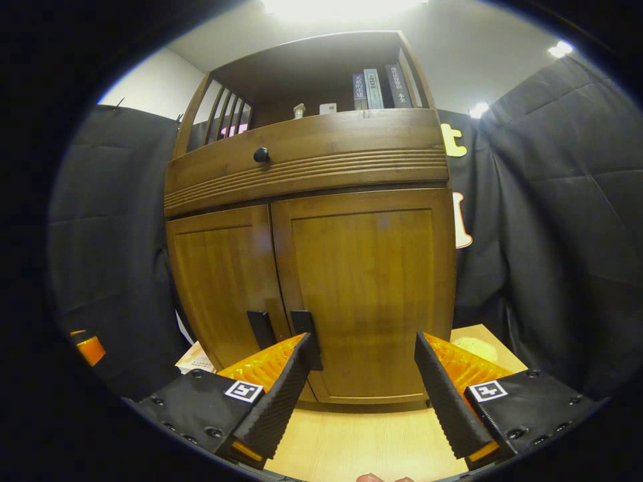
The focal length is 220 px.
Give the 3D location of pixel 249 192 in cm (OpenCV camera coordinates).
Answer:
(-12.2, -9.0, 33.5)

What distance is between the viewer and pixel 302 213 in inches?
12.53

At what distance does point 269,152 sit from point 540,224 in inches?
39.70

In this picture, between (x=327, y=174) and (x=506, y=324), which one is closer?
(x=327, y=174)

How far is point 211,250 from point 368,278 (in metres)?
0.285

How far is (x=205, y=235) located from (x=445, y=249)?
0.407 metres

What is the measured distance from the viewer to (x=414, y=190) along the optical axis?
0.895ft

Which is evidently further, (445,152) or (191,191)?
(191,191)

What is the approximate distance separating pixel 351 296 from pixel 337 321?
59mm

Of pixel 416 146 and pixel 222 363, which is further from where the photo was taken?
pixel 222 363

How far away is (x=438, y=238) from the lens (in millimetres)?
271

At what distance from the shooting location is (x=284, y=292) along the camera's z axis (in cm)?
34.2

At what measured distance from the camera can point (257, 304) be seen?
1.170 feet

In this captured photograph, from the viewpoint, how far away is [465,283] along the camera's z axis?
837mm

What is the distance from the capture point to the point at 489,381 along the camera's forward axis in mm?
55

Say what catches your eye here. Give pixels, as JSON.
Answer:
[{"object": "light wooden table", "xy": [350, 444]}]

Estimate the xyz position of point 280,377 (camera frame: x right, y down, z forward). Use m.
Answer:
(-0.026, 0.080, 0.091)

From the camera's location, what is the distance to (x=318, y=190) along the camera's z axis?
316 mm
